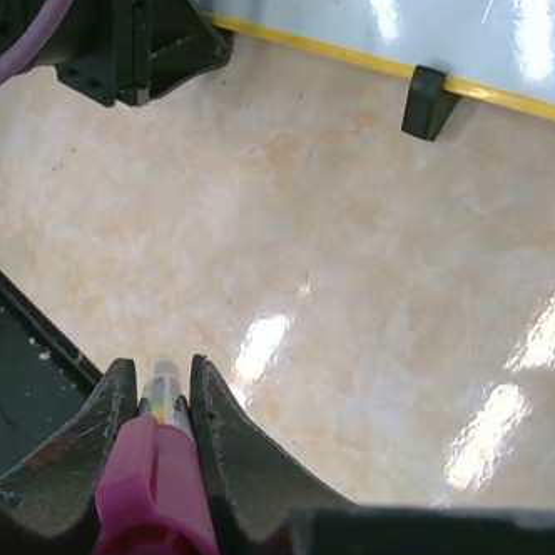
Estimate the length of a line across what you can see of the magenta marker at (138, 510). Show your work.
Actual size ≈ 1.2 cm
Edges: (96, 505), (212, 520)
Apparent size = √((212 - 96)² + (520 - 505)²) = 117 px
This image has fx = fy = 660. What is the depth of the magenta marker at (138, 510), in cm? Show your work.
Depth = focal length × actual size / apparent size = 660 × 1.2 / 117 = 6.8 cm
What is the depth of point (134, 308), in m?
0.416
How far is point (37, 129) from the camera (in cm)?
49.9
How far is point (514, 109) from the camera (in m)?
0.284
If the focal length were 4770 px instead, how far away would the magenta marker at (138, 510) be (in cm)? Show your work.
Depth = focal length × actual size / apparent size = 4770 × 1.2 / 117 = 48.9 cm
